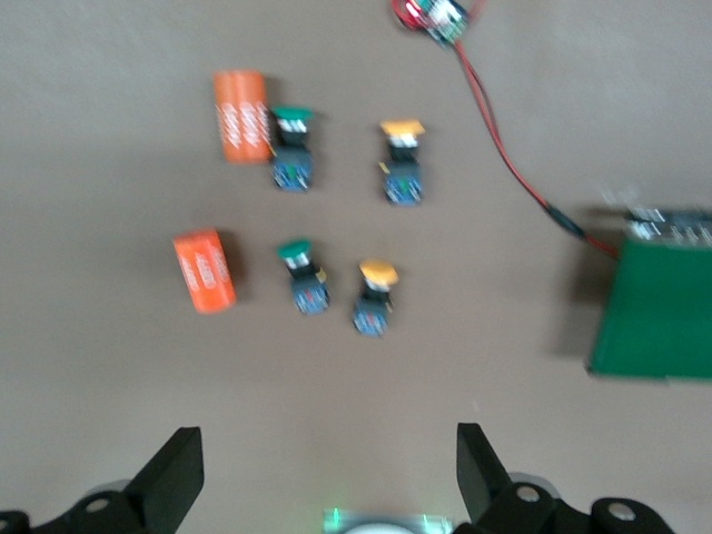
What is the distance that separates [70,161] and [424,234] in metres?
0.39

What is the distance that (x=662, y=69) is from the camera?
41.0cm

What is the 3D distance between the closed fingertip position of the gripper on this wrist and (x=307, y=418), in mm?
433

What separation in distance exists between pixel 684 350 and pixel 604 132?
0.778 ft

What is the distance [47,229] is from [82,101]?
154 millimetres

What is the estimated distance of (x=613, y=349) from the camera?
1.450 feet

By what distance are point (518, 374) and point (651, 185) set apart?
260 millimetres

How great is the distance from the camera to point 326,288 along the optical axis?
0.49 m

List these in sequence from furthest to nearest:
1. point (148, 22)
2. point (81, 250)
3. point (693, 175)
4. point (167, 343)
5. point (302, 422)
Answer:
point (302, 422), point (167, 343), point (81, 250), point (693, 175), point (148, 22)

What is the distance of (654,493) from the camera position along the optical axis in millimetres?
602

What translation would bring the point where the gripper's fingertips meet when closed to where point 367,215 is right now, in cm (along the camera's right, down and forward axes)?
(1.9, -12.4, 30.8)

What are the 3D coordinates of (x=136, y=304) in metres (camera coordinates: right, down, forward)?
(-0.269, 0.039, 0.518)

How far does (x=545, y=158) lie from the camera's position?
17.42 inches

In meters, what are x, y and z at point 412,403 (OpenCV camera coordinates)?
(0.068, 0.170, 0.558)

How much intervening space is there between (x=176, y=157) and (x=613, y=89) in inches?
17.60

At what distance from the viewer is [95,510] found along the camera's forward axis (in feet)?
0.33

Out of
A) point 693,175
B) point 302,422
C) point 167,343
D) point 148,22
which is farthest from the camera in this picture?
point 302,422

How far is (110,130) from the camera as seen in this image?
1.457 feet

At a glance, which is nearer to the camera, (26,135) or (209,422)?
(26,135)

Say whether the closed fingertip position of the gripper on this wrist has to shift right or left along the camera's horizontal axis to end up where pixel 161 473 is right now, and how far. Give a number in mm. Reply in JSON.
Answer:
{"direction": "left", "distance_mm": 44}

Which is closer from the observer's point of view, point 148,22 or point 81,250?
point 148,22

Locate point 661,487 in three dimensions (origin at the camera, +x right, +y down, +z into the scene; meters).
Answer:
(0.422, 0.302, 0.598)

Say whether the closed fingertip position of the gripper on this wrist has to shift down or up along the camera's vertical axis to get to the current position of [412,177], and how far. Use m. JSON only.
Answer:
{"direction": "up", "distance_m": 0.156}

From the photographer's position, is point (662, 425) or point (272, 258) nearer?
point (272, 258)

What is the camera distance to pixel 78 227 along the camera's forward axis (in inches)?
19.04

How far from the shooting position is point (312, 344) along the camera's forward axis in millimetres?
531

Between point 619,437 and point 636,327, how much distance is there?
224mm
